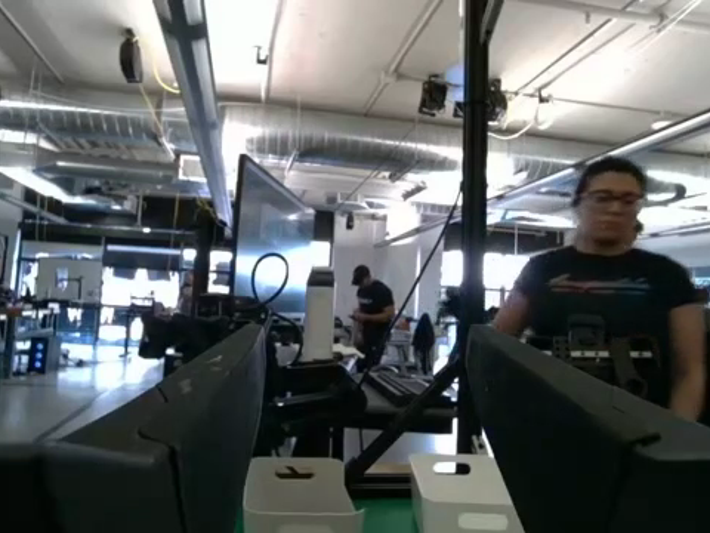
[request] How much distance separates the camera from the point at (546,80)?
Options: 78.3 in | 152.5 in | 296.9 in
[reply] 152.5 in
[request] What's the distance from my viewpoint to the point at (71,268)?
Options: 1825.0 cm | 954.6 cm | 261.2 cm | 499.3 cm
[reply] 499.3 cm
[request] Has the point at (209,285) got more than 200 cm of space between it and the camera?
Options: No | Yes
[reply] No
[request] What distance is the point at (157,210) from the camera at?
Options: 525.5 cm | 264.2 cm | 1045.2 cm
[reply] 525.5 cm
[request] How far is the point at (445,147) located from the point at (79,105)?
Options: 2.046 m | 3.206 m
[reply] 3.206 m
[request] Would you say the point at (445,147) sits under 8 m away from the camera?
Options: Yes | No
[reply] Yes
